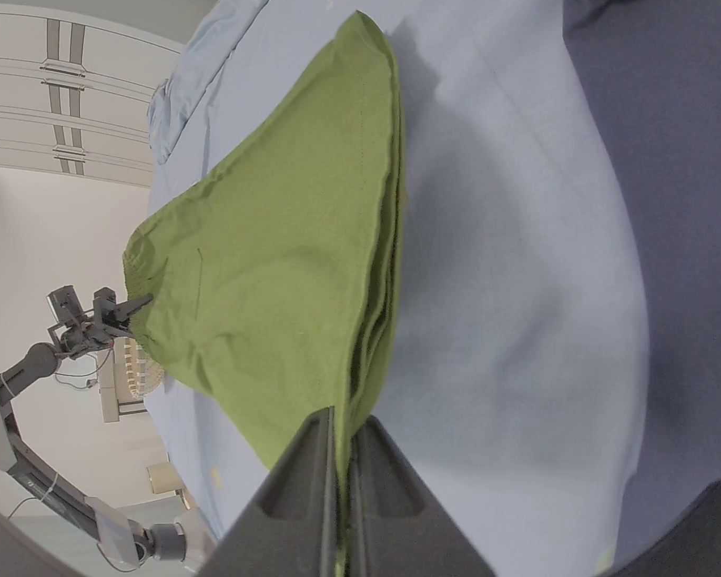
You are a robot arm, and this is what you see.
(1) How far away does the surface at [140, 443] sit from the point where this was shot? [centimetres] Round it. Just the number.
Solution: 236
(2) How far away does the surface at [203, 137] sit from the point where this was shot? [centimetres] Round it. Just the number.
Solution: 40
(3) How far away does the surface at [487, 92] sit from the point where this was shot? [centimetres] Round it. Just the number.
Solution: 10
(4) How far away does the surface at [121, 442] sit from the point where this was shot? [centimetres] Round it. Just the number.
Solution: 218
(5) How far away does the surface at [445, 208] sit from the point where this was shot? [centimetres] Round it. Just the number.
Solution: 12
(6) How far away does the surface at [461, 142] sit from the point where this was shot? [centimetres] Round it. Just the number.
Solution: 11
